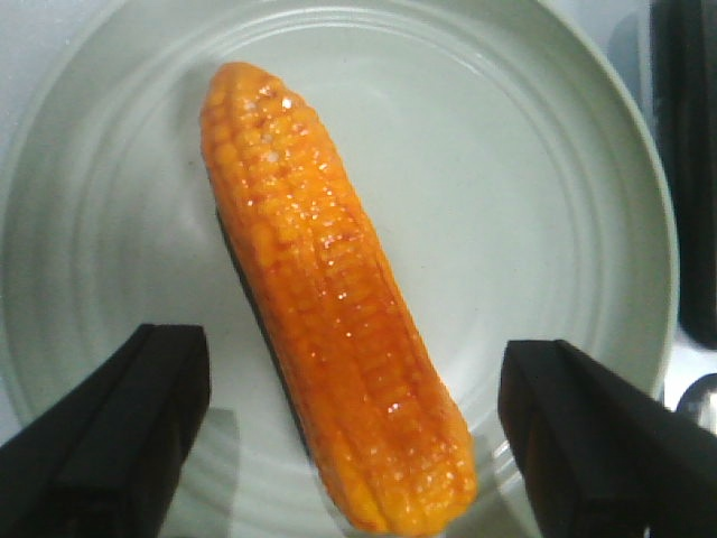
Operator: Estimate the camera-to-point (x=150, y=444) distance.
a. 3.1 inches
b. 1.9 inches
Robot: a. 3.1 inches
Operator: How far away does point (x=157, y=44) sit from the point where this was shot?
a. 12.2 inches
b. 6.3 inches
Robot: b. 6.3 inches
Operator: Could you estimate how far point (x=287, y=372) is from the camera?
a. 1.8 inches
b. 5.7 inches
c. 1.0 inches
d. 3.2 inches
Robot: b. 5.7 inches
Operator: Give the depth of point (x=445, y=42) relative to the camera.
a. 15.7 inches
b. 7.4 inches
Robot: b. 7.4 inches
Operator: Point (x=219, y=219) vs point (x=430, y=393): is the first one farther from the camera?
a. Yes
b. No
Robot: a. Yes
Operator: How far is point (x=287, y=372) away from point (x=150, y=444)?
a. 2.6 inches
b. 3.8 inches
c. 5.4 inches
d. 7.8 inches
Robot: a. 2.6 inches
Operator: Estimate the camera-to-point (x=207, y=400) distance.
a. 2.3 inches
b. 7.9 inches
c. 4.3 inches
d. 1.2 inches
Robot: c. 4.3 inches
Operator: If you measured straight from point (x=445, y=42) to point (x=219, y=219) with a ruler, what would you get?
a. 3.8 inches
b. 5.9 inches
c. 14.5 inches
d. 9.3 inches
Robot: a. 3.8 inches
